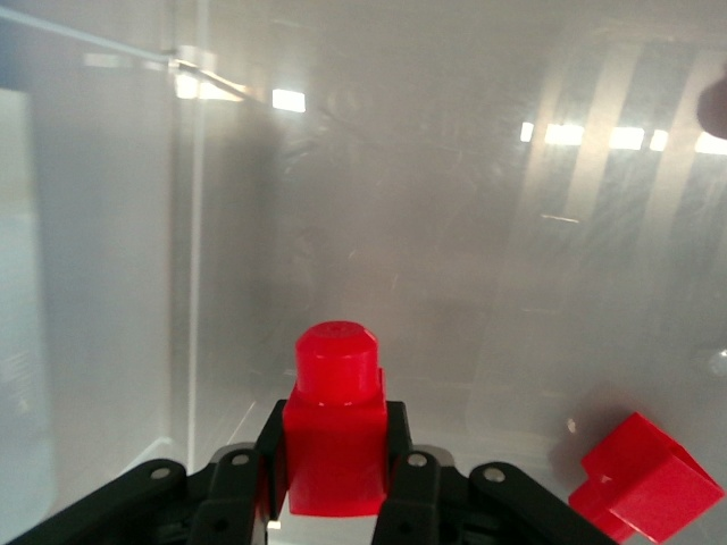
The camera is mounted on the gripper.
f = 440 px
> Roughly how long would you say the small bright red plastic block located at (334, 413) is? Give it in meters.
Approximately 0.059 meters.
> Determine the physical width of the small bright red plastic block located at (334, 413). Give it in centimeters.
Approximately 3.1 centimeters.
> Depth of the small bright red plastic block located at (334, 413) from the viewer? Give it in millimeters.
Approximately 130 millimeters.
